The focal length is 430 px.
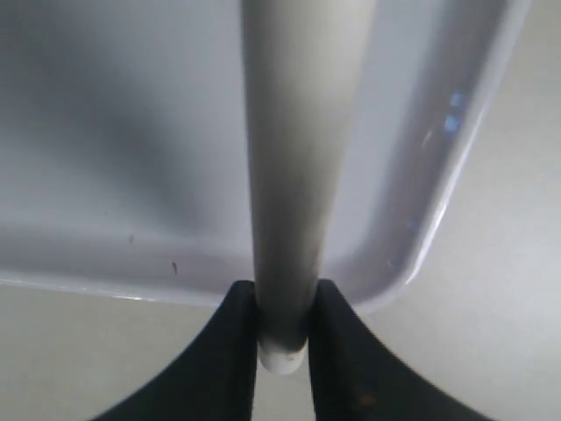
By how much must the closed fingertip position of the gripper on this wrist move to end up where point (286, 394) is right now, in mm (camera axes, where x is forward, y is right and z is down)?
(74, 2, 56)

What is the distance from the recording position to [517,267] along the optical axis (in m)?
0.169

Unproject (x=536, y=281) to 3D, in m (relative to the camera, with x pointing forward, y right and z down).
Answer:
(0.173, 0.102, 0.035)

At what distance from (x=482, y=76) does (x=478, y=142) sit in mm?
24

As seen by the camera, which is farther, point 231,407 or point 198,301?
point 198,301

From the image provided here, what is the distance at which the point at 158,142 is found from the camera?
0.448 feet

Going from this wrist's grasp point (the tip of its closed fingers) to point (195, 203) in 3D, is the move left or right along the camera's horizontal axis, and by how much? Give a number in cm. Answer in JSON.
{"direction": "left", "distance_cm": 3.0}

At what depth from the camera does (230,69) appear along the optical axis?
0.419 ft

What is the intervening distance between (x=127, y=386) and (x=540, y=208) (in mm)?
180

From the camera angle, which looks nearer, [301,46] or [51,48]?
[301,46]

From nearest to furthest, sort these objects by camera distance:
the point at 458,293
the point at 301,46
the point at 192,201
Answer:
the point at 301,46, the point at 192,201, the point at 458,293

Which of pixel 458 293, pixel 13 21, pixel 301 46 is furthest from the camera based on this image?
pixel 458 293

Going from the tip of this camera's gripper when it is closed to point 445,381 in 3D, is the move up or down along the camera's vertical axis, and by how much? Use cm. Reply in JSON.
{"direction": "down", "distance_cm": 5.1}

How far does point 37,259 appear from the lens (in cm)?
14.8

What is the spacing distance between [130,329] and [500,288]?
14.8cm

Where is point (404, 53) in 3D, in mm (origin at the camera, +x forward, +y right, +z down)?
(128, 37, -41)

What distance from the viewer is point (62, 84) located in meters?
0.128

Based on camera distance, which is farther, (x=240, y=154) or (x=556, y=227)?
(x=556, y=227)

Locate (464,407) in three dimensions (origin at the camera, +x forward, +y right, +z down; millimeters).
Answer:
(64, 27, 32)

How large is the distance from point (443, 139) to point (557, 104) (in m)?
0.040

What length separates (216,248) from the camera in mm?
155

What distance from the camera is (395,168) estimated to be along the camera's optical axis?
0.143 meters

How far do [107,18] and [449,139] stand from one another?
107 millimetres

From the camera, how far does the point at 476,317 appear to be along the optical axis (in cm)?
17.9

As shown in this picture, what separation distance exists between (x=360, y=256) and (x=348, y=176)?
1.24 inches

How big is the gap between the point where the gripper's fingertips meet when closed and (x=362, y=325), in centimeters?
3.3

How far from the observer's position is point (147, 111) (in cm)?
13.2
